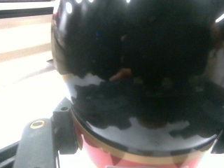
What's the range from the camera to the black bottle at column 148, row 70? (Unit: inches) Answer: ~1.7 in
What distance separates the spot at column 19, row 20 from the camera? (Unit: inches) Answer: ~49.0 in
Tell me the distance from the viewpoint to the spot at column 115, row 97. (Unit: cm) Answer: ~5.2 cm
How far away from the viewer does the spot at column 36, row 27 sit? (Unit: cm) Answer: ~134.9 cm
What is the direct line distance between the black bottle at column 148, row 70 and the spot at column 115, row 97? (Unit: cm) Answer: ~1.5 cm
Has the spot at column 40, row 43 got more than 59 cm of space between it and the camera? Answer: yes
